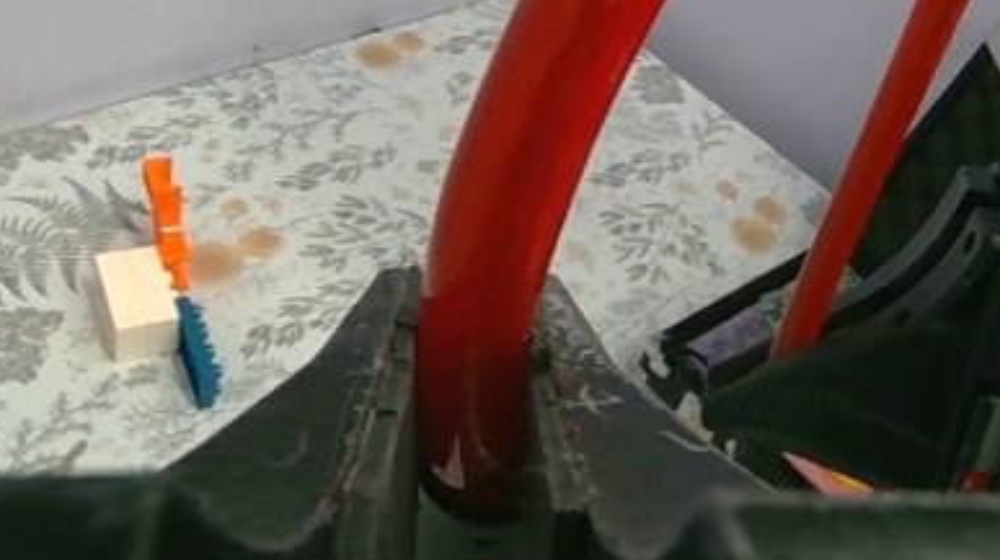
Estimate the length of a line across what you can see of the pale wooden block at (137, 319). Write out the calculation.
Physical size ≈ 6.8 cm
Edge pixels: (127, 252), (144, 359)
Apparent size = √((144 - 127)² + (359 - 252)²) = 108 px
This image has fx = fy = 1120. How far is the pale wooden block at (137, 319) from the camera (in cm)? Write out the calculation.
Distance = focal length · physical size / apparent size = 1120 · 6.8 / 108 = 70.5 cm
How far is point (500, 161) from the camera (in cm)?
10.2
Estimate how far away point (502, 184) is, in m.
0.103
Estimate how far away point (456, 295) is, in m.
0.109
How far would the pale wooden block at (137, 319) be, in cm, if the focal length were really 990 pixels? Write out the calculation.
Distance = focal length · physical size / apparent size = 990 · 6.8 / 108 = 62.3 cm
